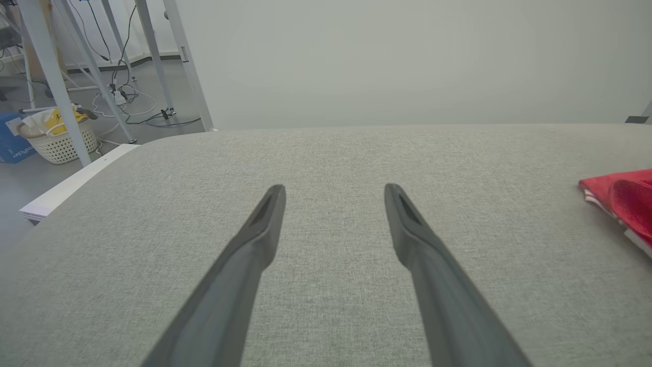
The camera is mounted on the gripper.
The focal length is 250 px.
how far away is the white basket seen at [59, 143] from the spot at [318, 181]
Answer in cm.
about 143 centimeters
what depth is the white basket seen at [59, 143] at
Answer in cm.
about 106 centimeters
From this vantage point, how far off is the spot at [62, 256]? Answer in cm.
about 22 centimeters
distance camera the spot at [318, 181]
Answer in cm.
about 28 centimeters
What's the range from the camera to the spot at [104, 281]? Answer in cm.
about 20 centimeters
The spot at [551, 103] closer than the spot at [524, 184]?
no
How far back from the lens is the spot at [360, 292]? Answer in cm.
about 18 centimeters
